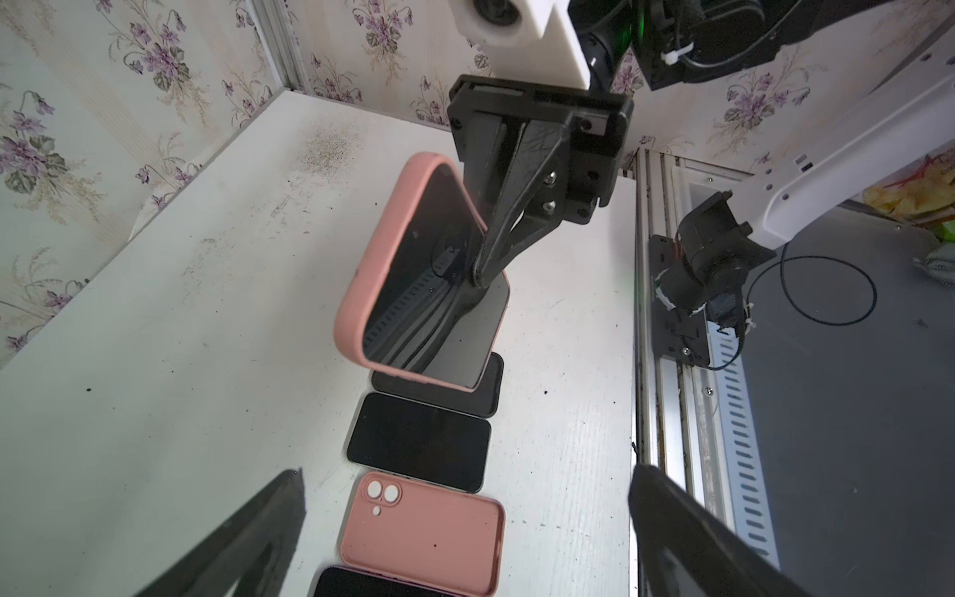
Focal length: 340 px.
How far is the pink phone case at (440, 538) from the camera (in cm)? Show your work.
True span ≈ 15.1 cm
Edges: (348, 516), (501, 553)
Apparent span = √((501 - 348)² + (553 - 516)²) = 157 px
Depth = focal length × true span / apparent span = 340 × 15.1 / 157 = 32.7 cm
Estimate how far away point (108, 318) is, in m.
0.411
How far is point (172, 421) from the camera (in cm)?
35.9
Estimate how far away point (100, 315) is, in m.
0.412
